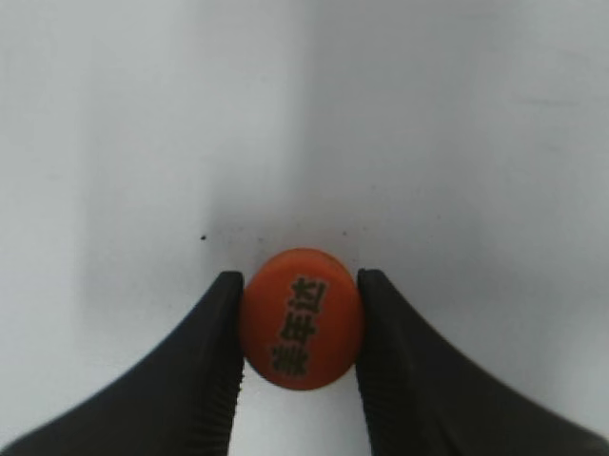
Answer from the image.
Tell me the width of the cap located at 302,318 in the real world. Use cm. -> 2.6cm.
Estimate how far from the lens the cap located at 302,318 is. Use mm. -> 97mm.
